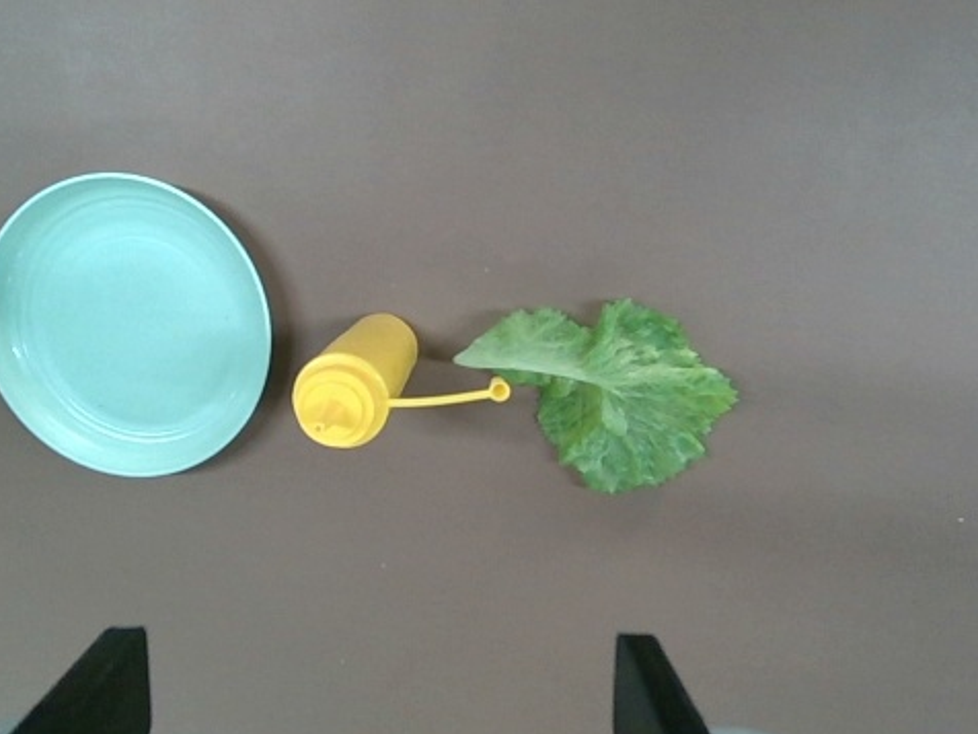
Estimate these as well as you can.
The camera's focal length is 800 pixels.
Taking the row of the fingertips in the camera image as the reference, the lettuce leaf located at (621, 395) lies above it.
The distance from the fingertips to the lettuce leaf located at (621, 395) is 35.3 centimetres.
